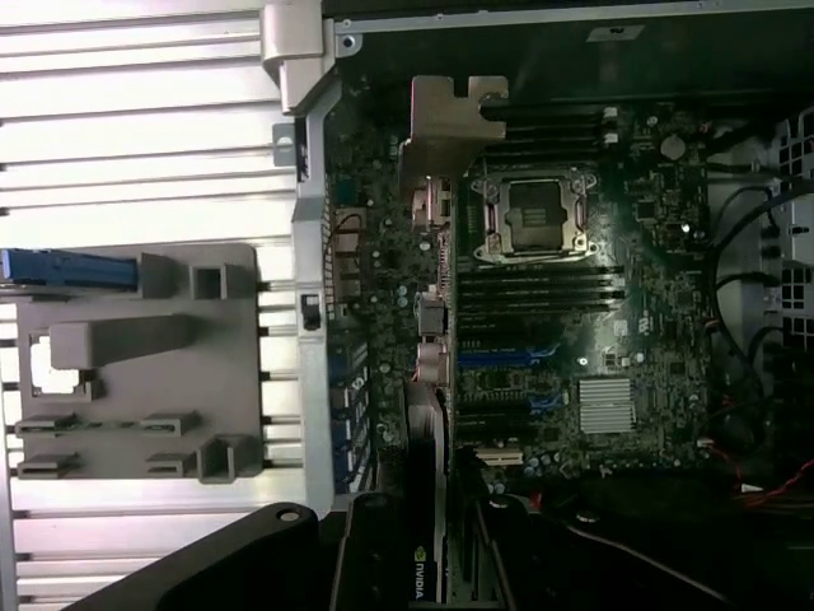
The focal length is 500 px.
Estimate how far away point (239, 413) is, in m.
0.445
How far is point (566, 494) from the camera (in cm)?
39.4
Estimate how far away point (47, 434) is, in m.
0.426
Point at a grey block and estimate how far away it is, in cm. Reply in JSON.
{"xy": [89, 344], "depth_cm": 30.5}
